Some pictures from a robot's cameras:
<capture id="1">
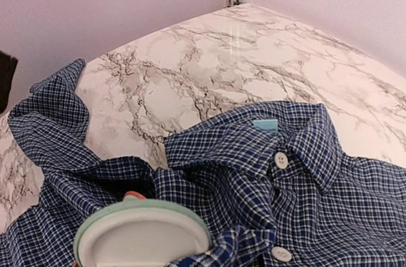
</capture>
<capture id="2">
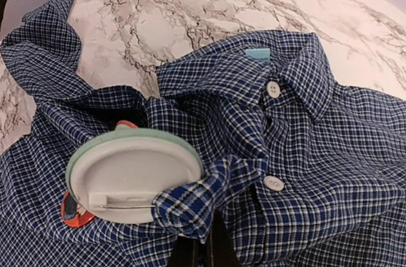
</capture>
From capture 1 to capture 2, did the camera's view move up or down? Down.
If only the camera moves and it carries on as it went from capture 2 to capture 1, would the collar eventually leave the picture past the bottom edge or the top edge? The bottom edge.
